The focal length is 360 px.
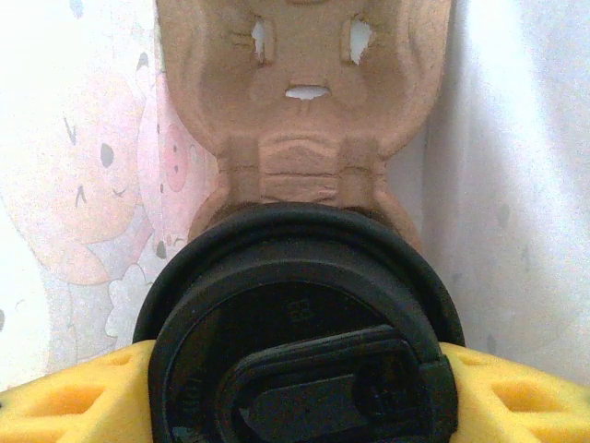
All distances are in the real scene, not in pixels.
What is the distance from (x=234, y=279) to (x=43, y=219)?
5.2 cm

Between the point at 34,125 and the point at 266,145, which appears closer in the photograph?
the point at 34,125

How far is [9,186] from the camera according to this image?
3.07 inches

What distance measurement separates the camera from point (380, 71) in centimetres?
14.9

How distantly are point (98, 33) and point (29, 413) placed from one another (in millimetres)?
99

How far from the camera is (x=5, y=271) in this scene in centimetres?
7.7

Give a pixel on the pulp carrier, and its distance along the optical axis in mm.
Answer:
(300, 112), 157 mm

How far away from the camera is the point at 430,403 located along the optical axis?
7.5 cm

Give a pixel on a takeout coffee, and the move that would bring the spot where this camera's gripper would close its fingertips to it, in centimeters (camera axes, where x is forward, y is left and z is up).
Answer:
(297, 277), offset (-1.9, 0.0, 2.5)

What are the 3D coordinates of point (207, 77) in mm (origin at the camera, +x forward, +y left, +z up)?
(141, 34, 58)

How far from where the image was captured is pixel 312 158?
0.14 metres

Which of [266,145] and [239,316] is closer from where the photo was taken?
[239,316]

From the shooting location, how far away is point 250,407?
0.08 m

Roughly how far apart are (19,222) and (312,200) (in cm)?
9.6

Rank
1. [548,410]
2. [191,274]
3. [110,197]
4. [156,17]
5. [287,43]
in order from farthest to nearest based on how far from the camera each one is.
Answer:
[287,43], [156,17], [110,197], [191,274], [548,410]

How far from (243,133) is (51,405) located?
4.21 inches

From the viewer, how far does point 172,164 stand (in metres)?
0.15

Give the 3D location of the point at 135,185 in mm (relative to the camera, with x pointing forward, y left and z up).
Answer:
(125, 55, 14)

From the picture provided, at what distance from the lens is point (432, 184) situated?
184 millimetres
